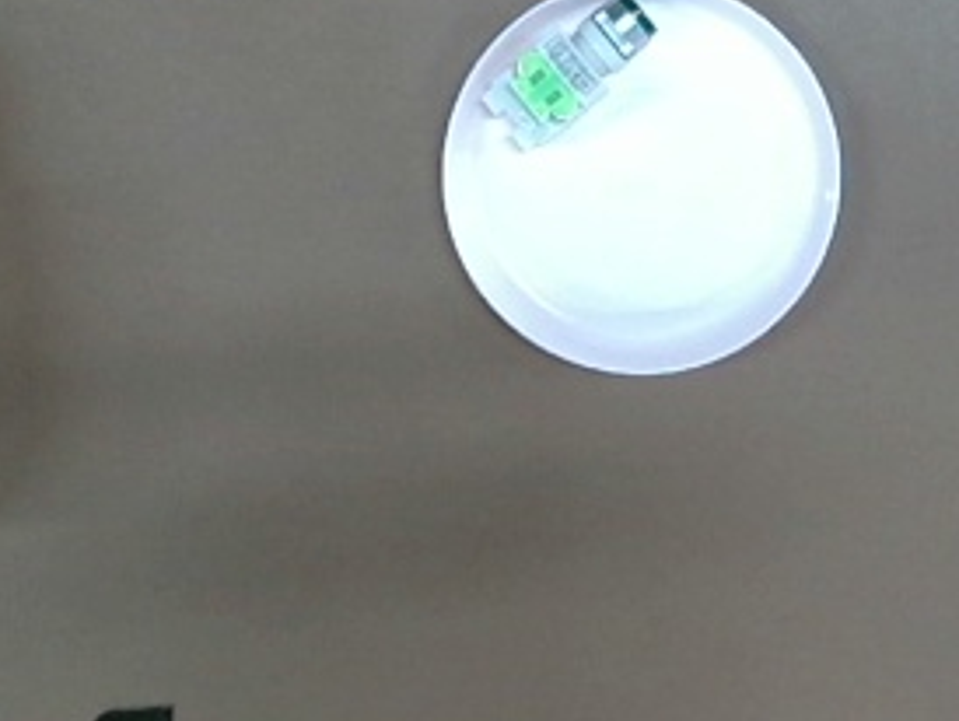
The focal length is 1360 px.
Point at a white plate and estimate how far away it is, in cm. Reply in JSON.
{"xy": [645, 243], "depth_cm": 64.5}
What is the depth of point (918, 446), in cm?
65.7
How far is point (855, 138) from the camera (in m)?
0.645
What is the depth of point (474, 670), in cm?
66.9
